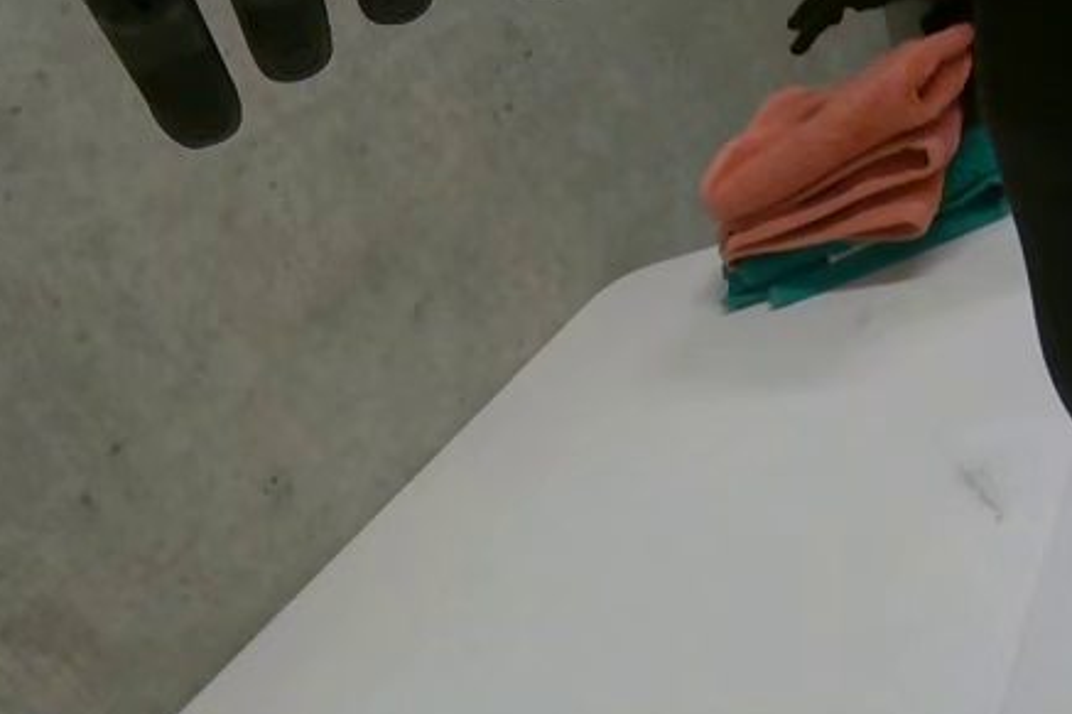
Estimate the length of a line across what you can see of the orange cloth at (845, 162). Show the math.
True size: about 18.2 cm
Opposite edges: (710, 212), (959, 122)
Apparent size = sqrt((959 - 710)^2 + (212 - 122)^2) = 265 px
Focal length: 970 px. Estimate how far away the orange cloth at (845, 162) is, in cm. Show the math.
Depth = focal length * true size / apparent size = 970 * 18.2 / 265 = 66.6 cm
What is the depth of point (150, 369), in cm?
67.9
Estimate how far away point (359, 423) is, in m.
0.79
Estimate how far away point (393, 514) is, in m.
0.76
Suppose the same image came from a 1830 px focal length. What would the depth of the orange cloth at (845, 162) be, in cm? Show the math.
Depth = focal length * true size / apparent size = 1830 * 18.2 / 265 = 125.7 cm
